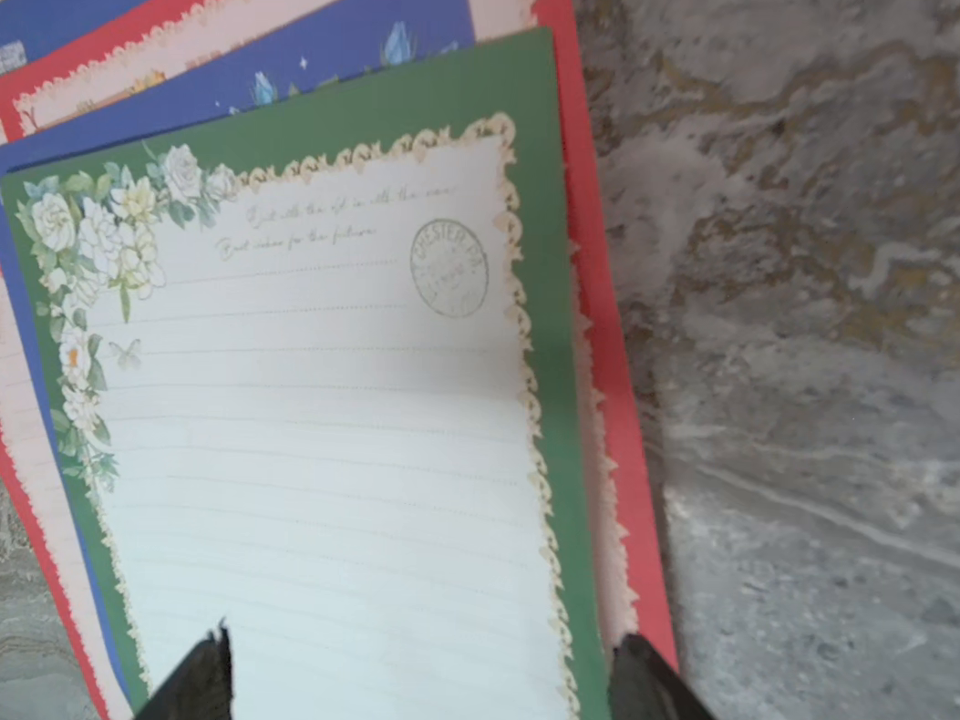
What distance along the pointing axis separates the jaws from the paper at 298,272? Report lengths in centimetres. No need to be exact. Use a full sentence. The axial distance from the jaws to the paper at 298,272 is 8 cm.
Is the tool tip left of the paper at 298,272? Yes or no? no
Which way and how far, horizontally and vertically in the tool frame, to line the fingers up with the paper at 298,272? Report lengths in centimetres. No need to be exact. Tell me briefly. The gripper should go 3 cm left and 3 cm up.
